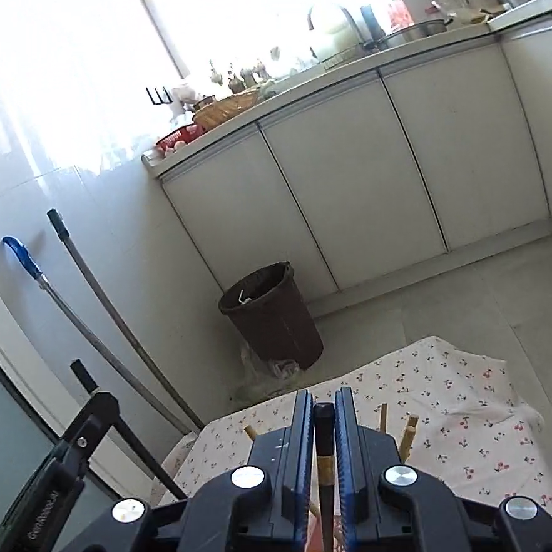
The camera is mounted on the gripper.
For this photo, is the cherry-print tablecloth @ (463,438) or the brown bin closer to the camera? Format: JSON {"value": "cherry-print tablecloth"}
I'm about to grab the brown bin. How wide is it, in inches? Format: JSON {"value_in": 8.7}
